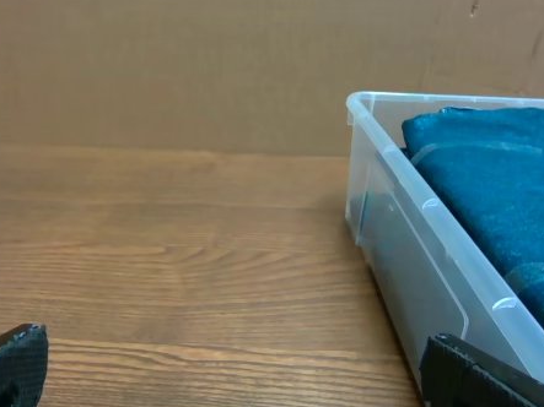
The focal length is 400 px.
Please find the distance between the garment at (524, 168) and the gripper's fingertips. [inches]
11.4 inches
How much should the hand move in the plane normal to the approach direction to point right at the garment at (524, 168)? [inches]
8.2 inches right and 1.1 inches down
